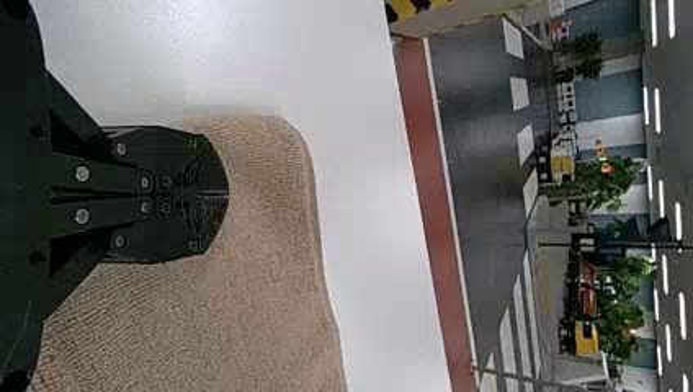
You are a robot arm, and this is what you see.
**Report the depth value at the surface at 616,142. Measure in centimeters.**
1194.1 cm.

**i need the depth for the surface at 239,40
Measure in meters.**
0.254 m.

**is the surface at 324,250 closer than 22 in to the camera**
Yes.

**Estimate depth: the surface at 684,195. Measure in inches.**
307.5 in.

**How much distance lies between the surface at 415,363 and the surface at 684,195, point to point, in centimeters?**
1046.7 cm.

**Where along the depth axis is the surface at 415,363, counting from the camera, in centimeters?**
43.6 cm.

